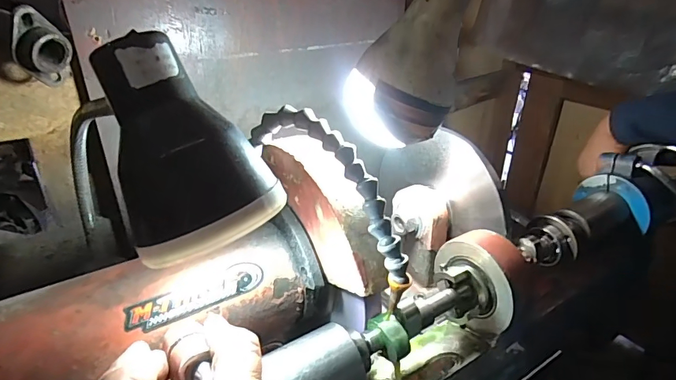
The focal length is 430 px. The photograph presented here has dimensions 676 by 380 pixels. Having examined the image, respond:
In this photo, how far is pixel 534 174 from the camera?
54.26 inches

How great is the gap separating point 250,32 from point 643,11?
0.787 metres

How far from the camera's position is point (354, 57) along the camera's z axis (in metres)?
0.643

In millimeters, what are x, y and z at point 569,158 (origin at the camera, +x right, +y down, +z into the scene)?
(669, -91, 1228)

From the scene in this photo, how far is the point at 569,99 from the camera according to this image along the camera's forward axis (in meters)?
1.175

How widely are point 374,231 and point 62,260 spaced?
454mm

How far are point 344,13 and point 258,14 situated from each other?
0.448 feet

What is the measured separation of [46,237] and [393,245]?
46.0 centimetres

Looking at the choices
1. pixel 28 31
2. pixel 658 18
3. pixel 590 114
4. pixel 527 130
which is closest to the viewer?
pixel 28 31

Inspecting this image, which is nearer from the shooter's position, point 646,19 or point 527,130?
point 646,19

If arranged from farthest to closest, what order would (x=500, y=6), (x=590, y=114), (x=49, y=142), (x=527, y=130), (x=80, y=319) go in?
(x=527, y=130) → (x=590, y=114) → (x=500, y=6) → (x=49, y=142) → (x=80, y=319)

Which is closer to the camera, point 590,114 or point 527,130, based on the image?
point 590,114

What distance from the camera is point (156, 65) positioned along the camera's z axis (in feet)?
0.699

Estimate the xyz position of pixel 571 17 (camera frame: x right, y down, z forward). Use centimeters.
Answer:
(51.7, -38.2, 93.8)

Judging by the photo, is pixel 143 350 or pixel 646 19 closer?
pixel 143 350

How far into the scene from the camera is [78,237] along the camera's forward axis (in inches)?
21.32

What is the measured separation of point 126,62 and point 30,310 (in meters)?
0.171

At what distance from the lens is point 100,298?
0.278 m

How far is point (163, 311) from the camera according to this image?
287 mm

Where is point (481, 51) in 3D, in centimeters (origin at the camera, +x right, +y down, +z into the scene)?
(34.4, -33.3, 102.0)

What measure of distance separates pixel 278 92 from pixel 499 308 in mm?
401

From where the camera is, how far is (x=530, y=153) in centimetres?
135.6

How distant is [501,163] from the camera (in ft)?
4.538
